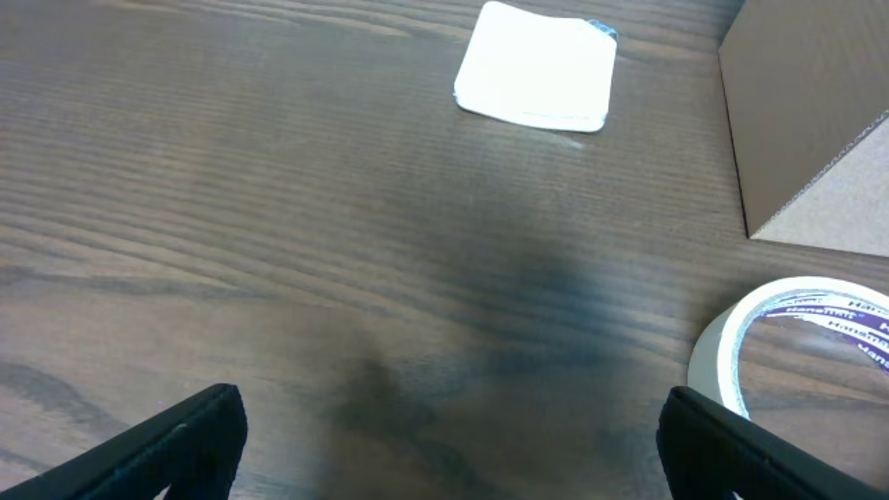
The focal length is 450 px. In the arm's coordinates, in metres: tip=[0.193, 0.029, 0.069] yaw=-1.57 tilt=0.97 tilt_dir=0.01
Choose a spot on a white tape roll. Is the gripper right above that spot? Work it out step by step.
White tape roll: at (838, 304)
Spot straight below the gripper: (446, 451)
Gap right in the image ~ 0.149 m
Gap up in the image ~ 0.050 m
Image right, in the arm's axes = (cos(yaw), sin(yaw)) = (cos(-1.57), sin(-1.57)) = (0.001, -1.000)
Image up, in the arm's axes = (-sin(yaw), cos(yaw)) = (1.000, 0.001)
Move = gap right * image right + gap up * image up = 0.149 * (0.001, -1.000) + 0.050 * (1.000, 0.001) = (0.050, -0.149) m
Target = tip + move = (0.193, 0.029) + (0.050, -0.149) = (0.243, -0.120) m
Length of the move = sqrt(0.050**2 + (-0.149)**2) = 0.157 m
Lined up (within 0.02 m)? 0.157 >= 0.02, so no
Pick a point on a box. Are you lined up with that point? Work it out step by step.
Box: at (803, 50)
Spot straight below the gripper: (446, 451)
Gap right in the image ~ 0.141 m
Gap up in the image ~ 0.141 m
Image right, in the arm's axes = (cos(yaw), sin(yaw)) = (cos(-1.57), sin(-1.57)) = (0.001, -1.000)
Image up, in the arm's axes = (-sin(yaw), cos(yaw)) = (1.000, 0.001)
Move = gap right * image right + gap up * image up = 0.141 * (0.001, -1.000) + 0.141 * (1.000, 0.001) = (0.141, -0.141) m
Target = tip + move = (0.193, 0.029) + (0.141, -0.141) = (0.334, -0.112) m
Length of the move = sqrt(0.141**2 + (-0.141)**2) = 0.199 m
Lined up (within 0.02 m)? 0.199 >= 0.02, so no
